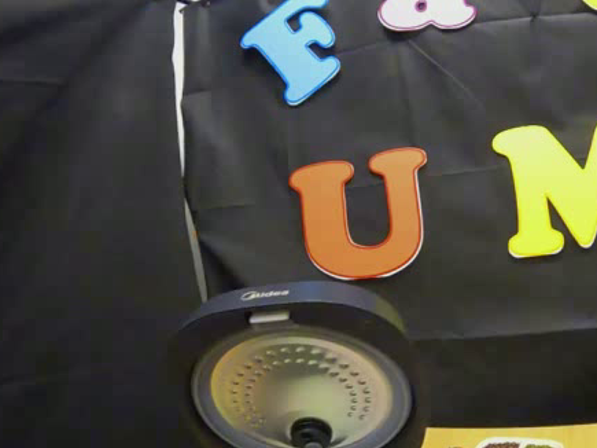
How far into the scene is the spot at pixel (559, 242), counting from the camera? 0.683 m.
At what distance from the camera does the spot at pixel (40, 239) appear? 0.802 m.
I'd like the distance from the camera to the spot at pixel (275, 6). 1.052 m.
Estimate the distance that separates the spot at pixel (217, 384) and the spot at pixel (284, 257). 0.605 m.
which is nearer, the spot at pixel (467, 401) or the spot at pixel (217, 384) The spot at pixel (217, 384).
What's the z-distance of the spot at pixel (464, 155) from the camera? 0.798 m.
